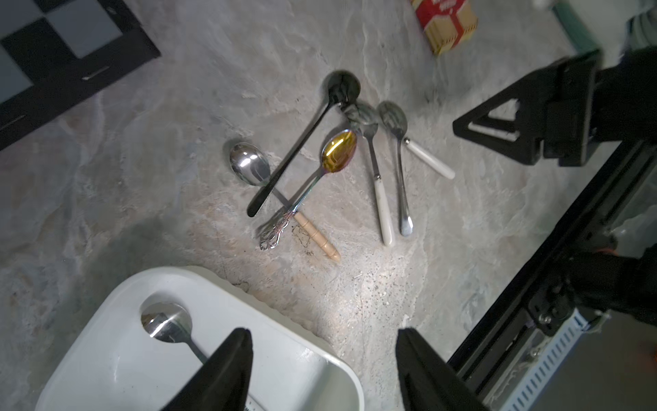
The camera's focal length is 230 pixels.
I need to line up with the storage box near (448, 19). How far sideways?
right by 16.7 centimeters

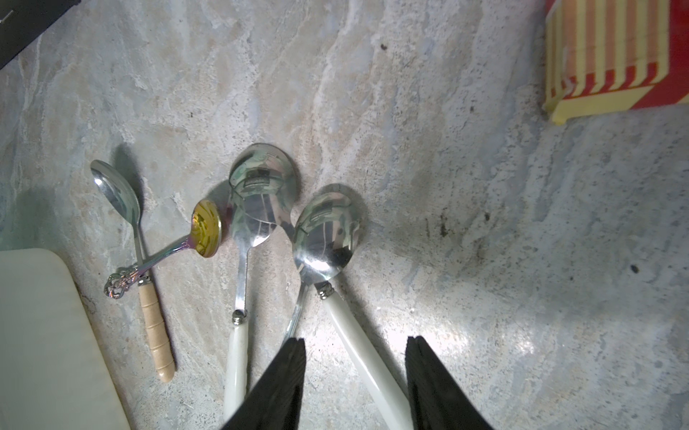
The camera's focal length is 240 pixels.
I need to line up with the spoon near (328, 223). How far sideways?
left by 1.1 centimeters

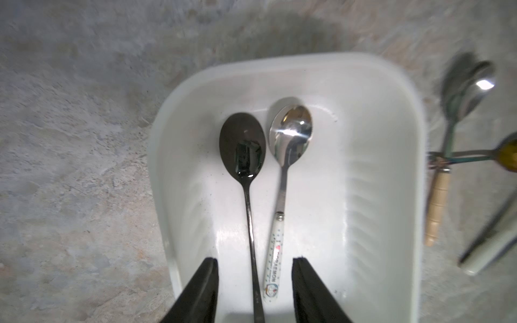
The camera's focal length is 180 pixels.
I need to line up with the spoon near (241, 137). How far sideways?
left by 1.2 centimeters

